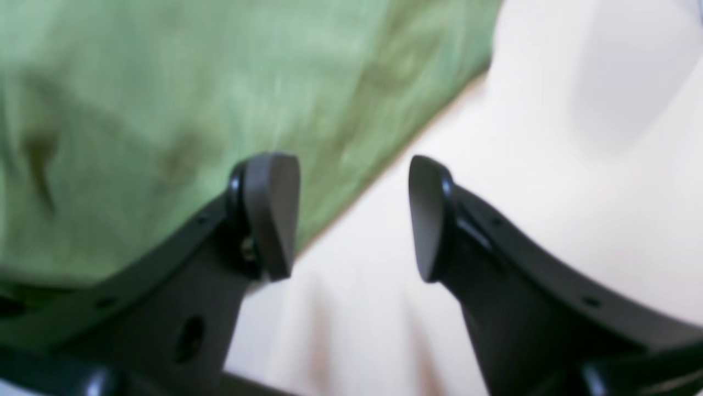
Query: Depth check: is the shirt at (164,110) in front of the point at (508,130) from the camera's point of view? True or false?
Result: true
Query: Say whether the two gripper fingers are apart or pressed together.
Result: The two gripper fingers are apart, with a gap between them.
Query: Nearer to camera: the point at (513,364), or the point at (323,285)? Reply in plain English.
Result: The point at (513,364), it seems.
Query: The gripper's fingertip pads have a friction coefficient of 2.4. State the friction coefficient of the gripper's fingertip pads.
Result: 2.4
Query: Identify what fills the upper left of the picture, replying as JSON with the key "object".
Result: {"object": "green cloth"}
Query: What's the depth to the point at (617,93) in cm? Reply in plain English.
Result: Close to 21.8 centimeters.
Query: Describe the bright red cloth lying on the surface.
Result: The cloth on the surface is green, not red.
